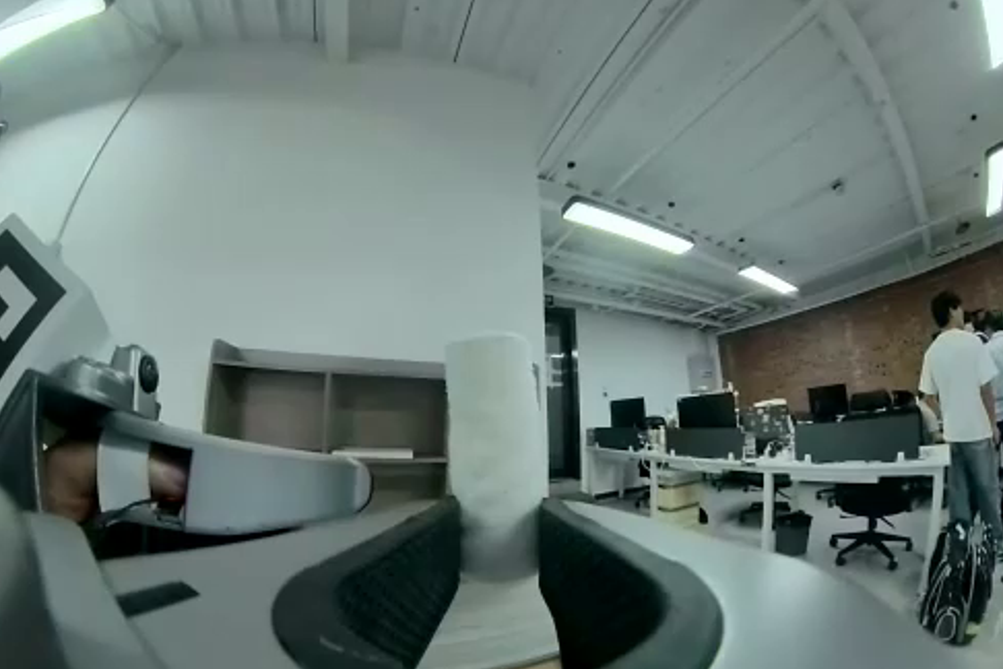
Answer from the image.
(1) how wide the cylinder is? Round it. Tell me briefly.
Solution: Probably around 3 cm.
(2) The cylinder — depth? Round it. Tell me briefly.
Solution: 10 cm.
